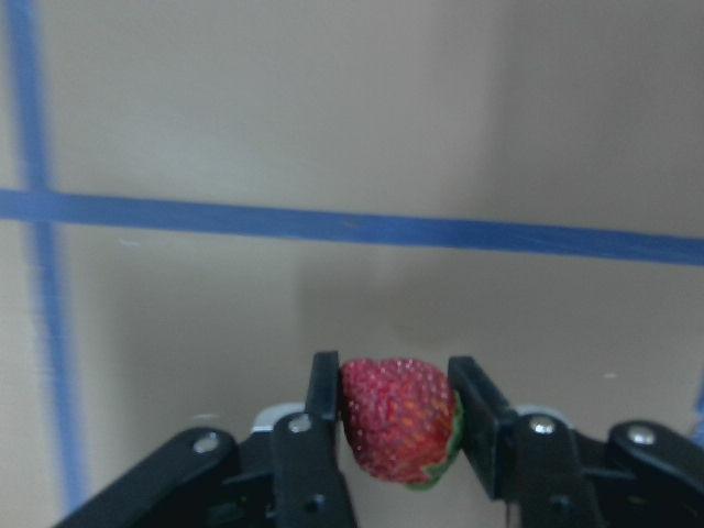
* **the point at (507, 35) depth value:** 154 mm
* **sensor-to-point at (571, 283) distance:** 177 mm
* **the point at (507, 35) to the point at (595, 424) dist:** 141 mm
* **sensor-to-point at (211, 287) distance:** 172 mm
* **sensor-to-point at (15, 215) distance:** 163 mm
